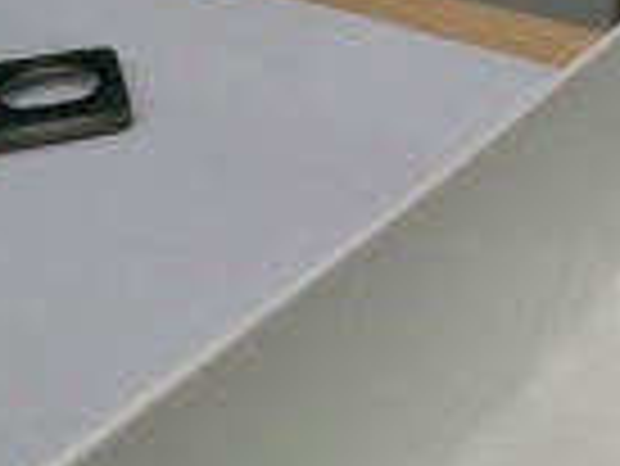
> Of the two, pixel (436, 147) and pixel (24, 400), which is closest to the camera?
pixel (24, 400)
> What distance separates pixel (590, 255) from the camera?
304 mm
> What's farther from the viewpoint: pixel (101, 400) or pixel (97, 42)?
pixel (97, 42)
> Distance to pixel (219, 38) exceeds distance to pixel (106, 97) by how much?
77 mm
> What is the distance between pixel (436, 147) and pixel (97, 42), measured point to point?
218 mm
